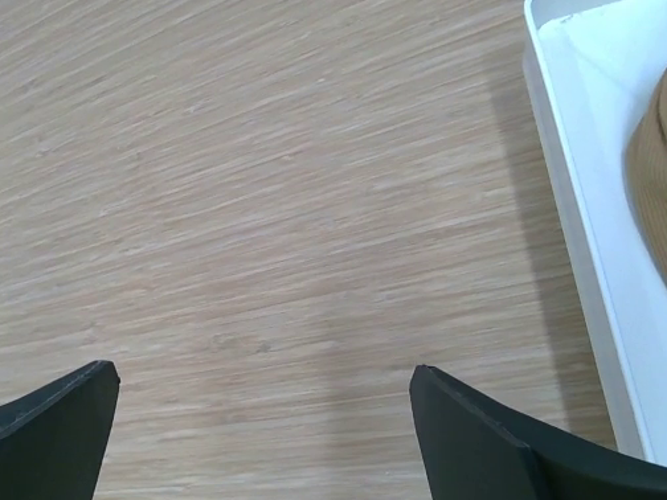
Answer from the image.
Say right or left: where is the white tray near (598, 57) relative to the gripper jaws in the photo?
right
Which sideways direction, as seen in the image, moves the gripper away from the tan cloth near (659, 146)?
left
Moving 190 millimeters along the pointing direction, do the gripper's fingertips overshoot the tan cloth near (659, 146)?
Yes
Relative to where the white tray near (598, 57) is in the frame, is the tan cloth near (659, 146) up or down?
down
